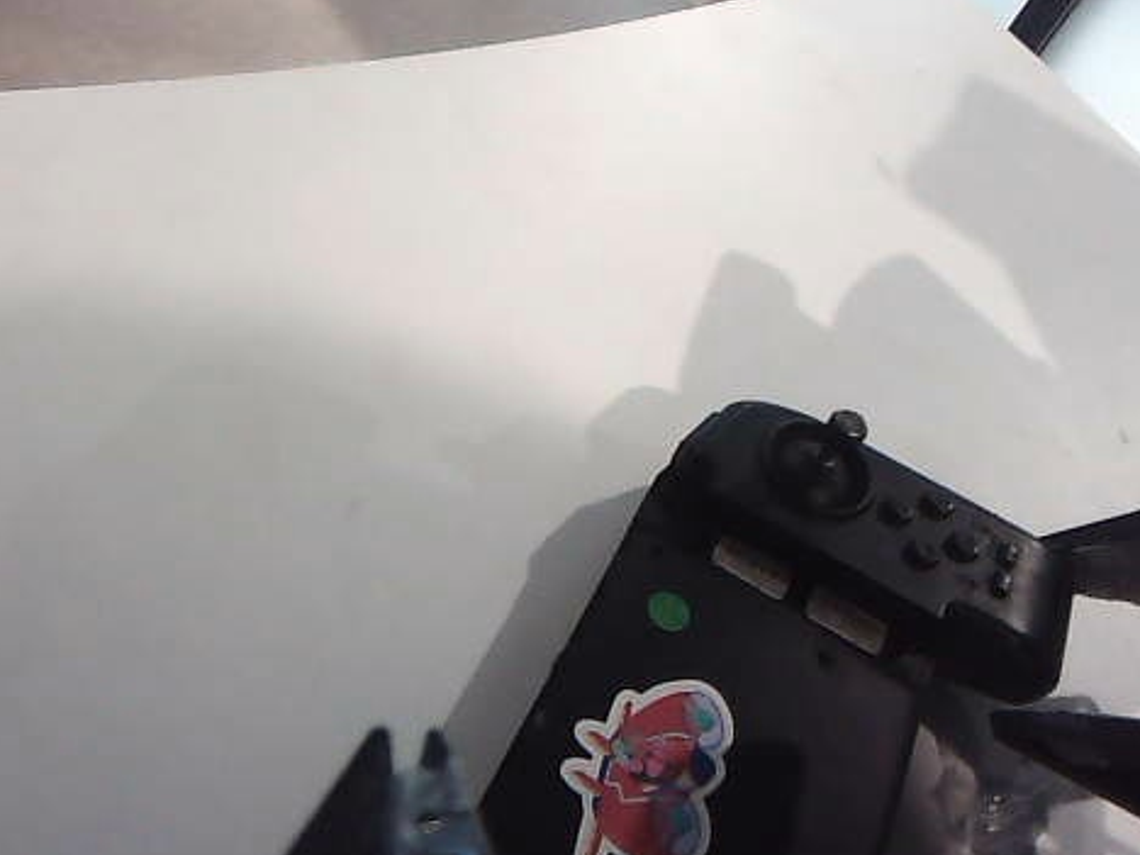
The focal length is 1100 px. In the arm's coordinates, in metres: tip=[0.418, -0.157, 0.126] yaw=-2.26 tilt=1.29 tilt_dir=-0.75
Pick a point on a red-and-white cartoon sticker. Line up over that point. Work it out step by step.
Red-and-white cartoon sticker: at (651, 766)
Spot straight below the gripper: below the image
Error right in the image ≈ 0.068 m
Error up in the image ≈ 0.062 m
Image right, in the arm's axes = (cos(yaw), sin(yaw)) = (cos(-2.26), sin(-2.26)) = (-0.636, -0.772)
Image up, in the arm's axes = (-sin(yaw), cos(yaw)) = (0.772, -0.636)
Move = error right × image right + error up × image up = 0.068 × (-0.636, -0.772) + 0.062 × (0.772, -0.636) = (0.005, -0.092) m
Goal = tip + move = (0.418, -0.157) + (0.005, -0.092) = (0.423, -0.249) m
Length of the move = √(0.005² + (-0.092)²) = 0.092 m
Lined up to begin with (within 0.02 m)? 0.092 ≥ 0.02, so no
